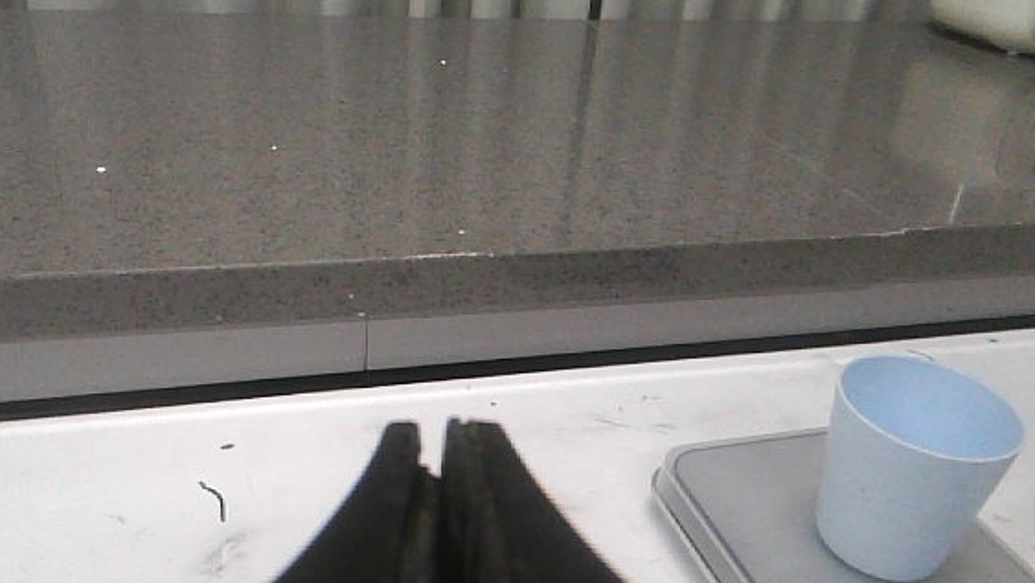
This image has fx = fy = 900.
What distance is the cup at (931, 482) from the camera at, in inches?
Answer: ~14.7 inches
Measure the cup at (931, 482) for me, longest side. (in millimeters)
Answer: ~101 millimeters
